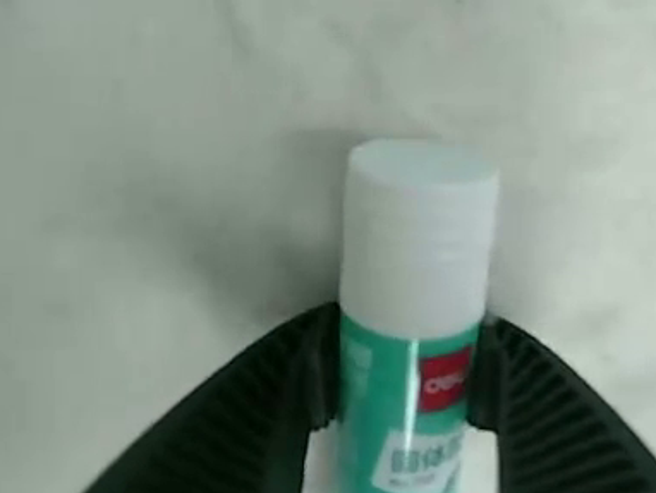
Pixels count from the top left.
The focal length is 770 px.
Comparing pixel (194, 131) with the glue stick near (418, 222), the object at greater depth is pixel (194, 131).
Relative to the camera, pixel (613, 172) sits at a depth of 4.9 inches.
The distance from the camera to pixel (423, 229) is 4.2 inches.
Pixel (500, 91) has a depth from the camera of 4.7 inches.
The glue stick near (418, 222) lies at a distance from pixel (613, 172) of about 1.6 inches.
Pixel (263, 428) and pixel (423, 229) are 1.3 inches apart.
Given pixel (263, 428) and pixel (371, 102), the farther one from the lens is pixel (371, 102).
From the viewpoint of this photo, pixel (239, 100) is 4.9 inches away.
